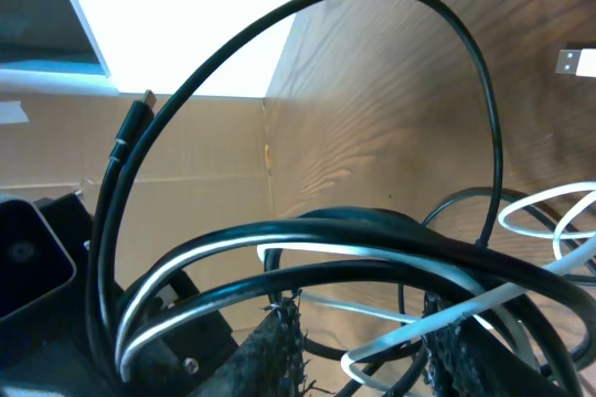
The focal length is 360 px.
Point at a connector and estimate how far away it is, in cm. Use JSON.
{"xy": [585, 62], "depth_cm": 18.8}
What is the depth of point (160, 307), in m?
0.174
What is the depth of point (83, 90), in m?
0.821
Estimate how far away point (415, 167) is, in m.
0.338
